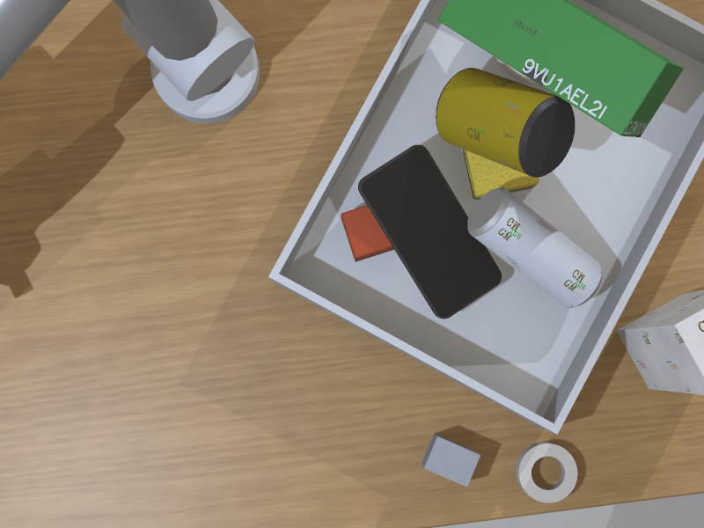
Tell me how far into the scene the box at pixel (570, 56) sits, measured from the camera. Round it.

Roughly 104 cm.

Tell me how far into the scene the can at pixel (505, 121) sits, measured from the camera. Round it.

Roughly 105 cm.

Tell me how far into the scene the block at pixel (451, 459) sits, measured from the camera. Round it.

Roughly 112 cm.

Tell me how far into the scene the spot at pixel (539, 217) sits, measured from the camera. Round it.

Roughly 111 cm.

